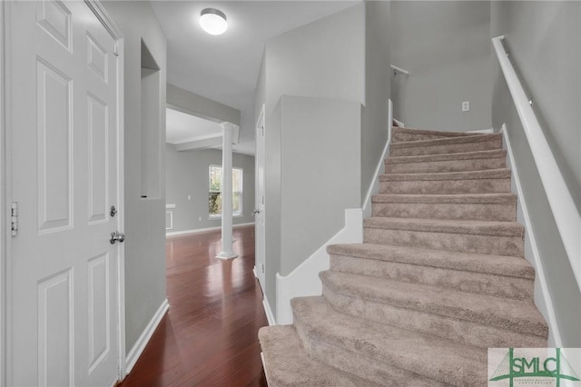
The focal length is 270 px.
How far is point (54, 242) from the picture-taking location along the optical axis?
1064mm

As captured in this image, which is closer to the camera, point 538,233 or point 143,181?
point 538,233

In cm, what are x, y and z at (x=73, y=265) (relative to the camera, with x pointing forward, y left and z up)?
(118, 95, -32)

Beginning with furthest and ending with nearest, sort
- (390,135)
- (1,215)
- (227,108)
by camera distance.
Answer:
(227,108)
(390,135)
(1,215)

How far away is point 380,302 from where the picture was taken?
1470mm

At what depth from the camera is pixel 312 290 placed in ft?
6.47

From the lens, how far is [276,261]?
2145 mm

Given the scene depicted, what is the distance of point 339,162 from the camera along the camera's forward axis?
6.75 ft

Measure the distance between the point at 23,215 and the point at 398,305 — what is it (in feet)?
5.35

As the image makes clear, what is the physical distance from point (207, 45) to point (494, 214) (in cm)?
287

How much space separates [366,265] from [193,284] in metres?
2.35

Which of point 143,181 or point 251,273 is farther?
point 251,273

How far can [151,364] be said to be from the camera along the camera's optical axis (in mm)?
1757

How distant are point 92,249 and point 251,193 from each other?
864 centimetres

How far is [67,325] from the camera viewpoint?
114 centimetres

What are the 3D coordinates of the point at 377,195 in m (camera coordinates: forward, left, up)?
(2.26, -0.73, -0.02)

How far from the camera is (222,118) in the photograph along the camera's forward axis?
4.36m

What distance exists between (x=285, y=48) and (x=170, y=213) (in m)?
5.88

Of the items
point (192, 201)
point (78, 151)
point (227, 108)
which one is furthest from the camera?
point (192, 201)

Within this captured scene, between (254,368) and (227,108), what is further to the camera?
(227,108)

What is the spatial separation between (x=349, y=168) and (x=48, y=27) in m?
1.78

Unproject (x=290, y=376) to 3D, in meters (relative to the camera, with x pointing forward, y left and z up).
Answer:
(1.31, 0.00, -0.89)

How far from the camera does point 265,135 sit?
275 cm
